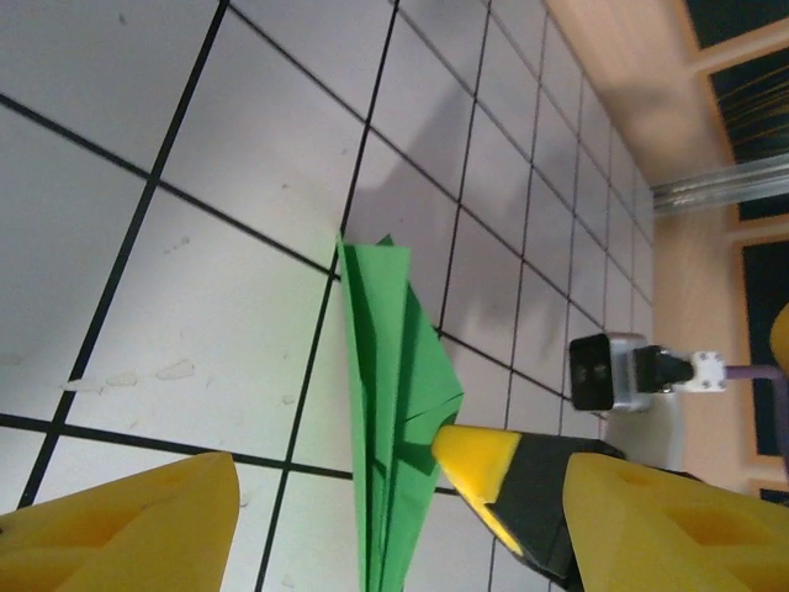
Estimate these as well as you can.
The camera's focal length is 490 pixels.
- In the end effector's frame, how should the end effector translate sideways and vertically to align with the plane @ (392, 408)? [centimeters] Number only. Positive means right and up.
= (-0.2, -7.0)
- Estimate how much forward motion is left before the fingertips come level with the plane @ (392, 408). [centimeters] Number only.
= 10.6
